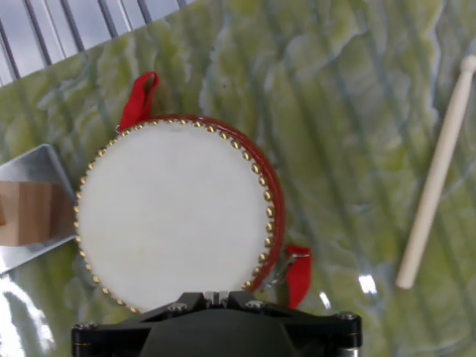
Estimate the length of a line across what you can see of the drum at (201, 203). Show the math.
Physical span ≈ 17.3 cm
Edges: (76, 228), (280, 189)
Span in the image = √((280 - 76)² + (228 - 189)²) = 208 px
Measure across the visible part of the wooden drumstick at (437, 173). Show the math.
Physical span ≈ 22.8 cm
Edges: (403, 288), (473, 55)
Span in the image = √((473 - 403)² + (288 - 55)²) = 243 px
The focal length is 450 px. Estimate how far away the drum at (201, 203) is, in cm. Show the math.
Distance from the camera = focal length × physical span / span in the image = 450 × 17.3 / 208 = 37.4 cm
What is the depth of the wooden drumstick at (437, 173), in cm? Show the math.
Distance from the camera = focal length × physical span / span in the image = 450 × 22.8 / 243 = 42.2 cm
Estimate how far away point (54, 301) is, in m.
0.493
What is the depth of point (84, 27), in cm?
48.5
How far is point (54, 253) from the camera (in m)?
0.493
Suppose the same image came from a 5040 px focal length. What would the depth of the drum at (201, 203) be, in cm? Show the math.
Distance from the camera = focal length × physical span / span in the image = 5040 × 17.3 / 208 = 419.2 cm
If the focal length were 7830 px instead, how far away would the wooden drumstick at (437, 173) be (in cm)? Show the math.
Distance from the camera = focal length × physical span / span in the image = 7830 × 22.8 / 243 = 734.7 cm
